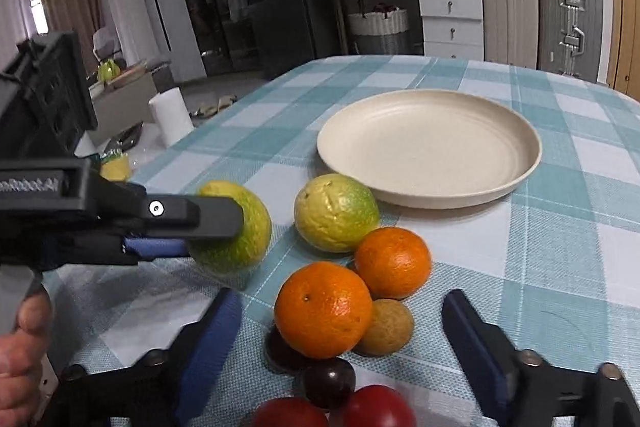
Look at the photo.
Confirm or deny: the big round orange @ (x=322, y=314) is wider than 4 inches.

nope

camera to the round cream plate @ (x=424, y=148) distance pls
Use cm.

27.8 centimetres

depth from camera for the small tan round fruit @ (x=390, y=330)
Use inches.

5.2 inches

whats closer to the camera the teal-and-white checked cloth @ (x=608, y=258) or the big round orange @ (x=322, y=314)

the big round orange

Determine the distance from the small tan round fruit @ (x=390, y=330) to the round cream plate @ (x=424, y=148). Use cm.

19.2 centimetres

